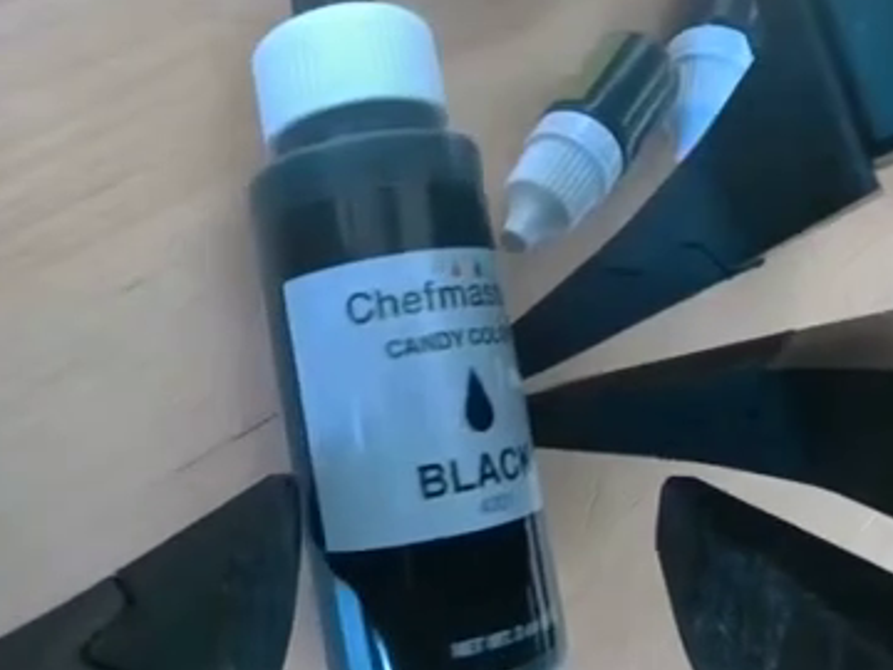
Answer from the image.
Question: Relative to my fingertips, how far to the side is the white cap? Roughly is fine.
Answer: Just about 2cm left.

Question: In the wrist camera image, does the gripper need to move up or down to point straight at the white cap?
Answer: Nudge it up.

